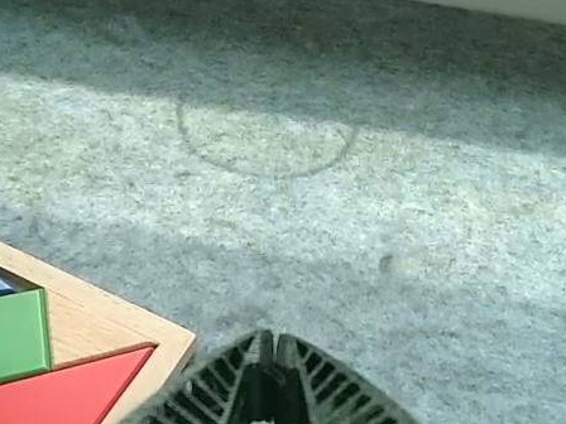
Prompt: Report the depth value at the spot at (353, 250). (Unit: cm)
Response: Approx. 25cm.

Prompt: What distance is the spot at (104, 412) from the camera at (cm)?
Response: Approx. 18cm.

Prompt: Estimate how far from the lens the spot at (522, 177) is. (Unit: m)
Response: Approx. 0.29m.

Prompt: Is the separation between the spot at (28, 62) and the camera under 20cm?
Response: Nope.

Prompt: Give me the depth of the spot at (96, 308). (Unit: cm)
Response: Approx. 21cm.

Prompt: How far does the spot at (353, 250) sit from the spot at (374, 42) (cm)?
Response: Approx. 18cm.

